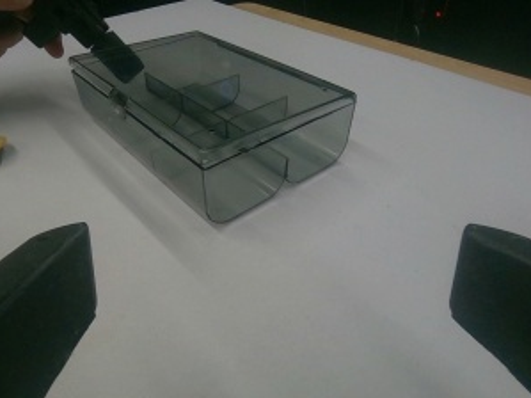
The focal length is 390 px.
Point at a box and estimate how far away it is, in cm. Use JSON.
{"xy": [272, 132], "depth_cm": 22.1}
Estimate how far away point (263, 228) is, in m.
0.23
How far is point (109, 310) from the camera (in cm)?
18.7
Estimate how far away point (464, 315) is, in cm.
8.7
